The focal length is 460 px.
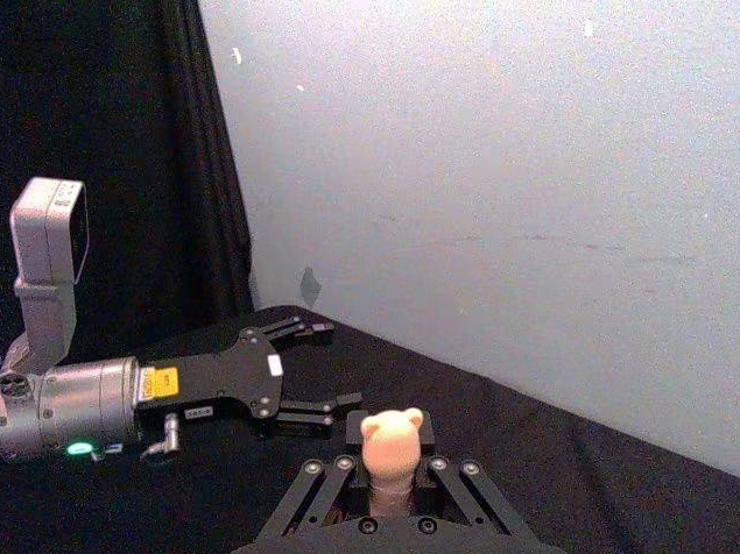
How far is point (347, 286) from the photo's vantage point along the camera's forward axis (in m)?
0.733

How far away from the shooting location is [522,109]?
439 mm

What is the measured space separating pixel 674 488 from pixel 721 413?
0.075 m

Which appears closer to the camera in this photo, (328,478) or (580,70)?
(328,478)

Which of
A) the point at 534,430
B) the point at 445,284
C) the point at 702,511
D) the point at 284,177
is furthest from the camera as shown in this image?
the point at 284,177

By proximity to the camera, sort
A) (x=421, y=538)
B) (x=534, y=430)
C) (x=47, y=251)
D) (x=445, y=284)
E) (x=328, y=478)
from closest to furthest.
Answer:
(x=421, y=538)
(x=328, y=478)
(x=47, y=251)
(x=534, y=430)
(x=445, y=284)

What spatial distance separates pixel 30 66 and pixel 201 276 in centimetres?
45.1

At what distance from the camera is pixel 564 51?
0.396m

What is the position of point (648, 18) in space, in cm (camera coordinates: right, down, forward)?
(21.0, -19.6, 34.6)

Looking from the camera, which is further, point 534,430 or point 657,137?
point 534,430

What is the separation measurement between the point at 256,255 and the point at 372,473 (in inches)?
33.62

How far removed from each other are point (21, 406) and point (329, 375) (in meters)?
0.370

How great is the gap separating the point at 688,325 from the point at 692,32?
22.3cm

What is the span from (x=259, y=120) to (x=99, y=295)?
0.444 m

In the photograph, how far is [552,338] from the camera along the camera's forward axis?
1.562 feet

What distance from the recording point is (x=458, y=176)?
516 millimetres

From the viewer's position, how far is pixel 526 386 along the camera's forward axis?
0.517m

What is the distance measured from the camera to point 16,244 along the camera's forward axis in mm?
208

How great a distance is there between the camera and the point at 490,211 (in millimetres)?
496

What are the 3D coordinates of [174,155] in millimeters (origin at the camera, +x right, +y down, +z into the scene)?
(-386, -240, 899)

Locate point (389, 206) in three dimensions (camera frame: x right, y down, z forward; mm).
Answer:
(26, -94, 612)

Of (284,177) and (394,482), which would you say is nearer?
(394,482)

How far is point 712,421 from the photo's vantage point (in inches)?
15.01
